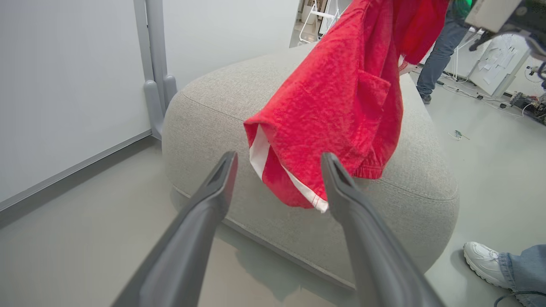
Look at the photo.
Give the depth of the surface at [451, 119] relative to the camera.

175.6 cm

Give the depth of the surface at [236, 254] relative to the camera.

48.3 cm

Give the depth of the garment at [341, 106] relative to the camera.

20.3 cm

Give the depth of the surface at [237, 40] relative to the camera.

88.1 cm

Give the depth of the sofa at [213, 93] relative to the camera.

38.0 cm

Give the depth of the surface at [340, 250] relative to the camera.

33.7 cm

